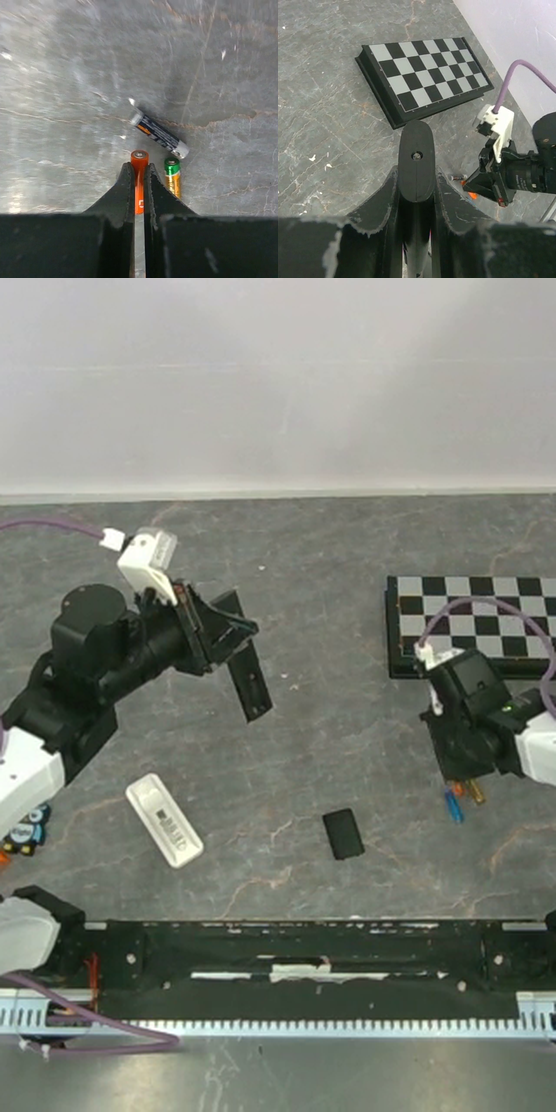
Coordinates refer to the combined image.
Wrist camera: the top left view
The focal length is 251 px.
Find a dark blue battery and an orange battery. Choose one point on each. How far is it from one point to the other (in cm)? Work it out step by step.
Dark blue battery: pixel (158, 134), depth ≈ 14.9 cm
Orange battery: pixel (139, 168), depth ≈ 13.6 cm
Gap across the image ≈ 2.2 cm
Depth gap = 14.9 − 13.6 = 1.3 cm
Distance = √(gap across the image² + depth gap²) = √(2.2² + 1.3²) = 2.6 cm
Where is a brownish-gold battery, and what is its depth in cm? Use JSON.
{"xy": [173, 179], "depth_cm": 16.4}
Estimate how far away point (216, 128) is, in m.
0.159
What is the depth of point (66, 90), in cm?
14.4
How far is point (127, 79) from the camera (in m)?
0.142
